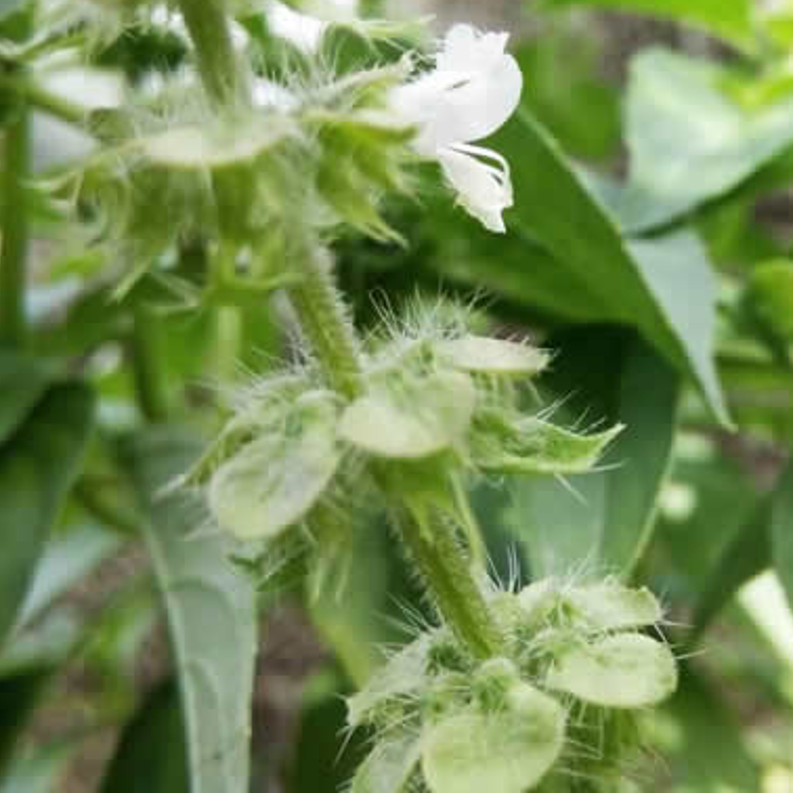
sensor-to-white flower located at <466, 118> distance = 0.083m.
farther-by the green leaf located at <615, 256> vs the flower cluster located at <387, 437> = 0.036m.
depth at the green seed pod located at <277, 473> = 0.073m.
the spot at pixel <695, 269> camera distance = 0.112m.
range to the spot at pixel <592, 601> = 0.079m.
